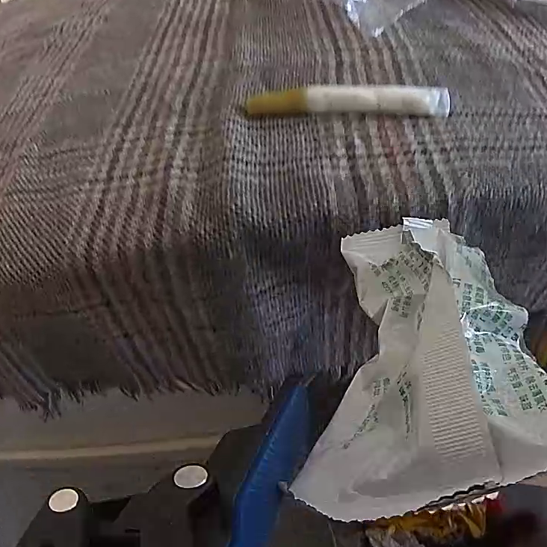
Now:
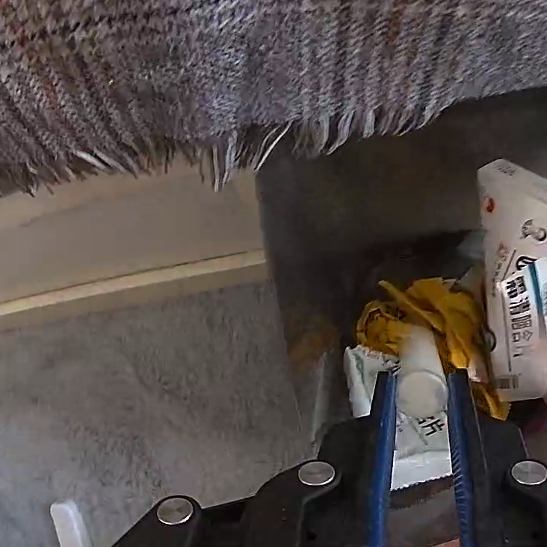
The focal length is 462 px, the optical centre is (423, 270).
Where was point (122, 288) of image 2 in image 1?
[170, 449]
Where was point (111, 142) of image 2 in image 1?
[201, 378]
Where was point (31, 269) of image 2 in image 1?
[90, 427]
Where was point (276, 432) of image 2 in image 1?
out of view
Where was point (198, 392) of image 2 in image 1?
hidden
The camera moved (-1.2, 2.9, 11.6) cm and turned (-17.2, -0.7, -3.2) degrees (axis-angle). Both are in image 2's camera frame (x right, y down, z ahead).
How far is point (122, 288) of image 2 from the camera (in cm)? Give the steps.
Match in image 1: (170, 449)
Lens distortion: too large to triangulate
Estimated depth: about 33.9 cm
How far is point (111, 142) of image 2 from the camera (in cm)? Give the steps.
Match in image 1: (201, 378)
Lens distortion: too large to triangulate
Estimated depth: about 14.0 cm
